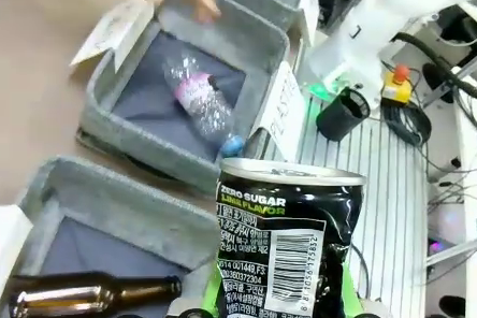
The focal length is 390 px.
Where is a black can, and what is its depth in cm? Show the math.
Position in the image: (287, 215)
Edge pixels: (221, 278), (340, 293)
Apparent size = sqrt((340 - 221)^2 + (293 - 278)^2) = 120 px
Physical size: about 4.1 cm
Distance from the camera = focal length * physical size / apparent size = 390 * 4.1 / 120 = 13.3 cm
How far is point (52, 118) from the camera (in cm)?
47.4
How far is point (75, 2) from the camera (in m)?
0.561
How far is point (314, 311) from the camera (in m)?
0.127
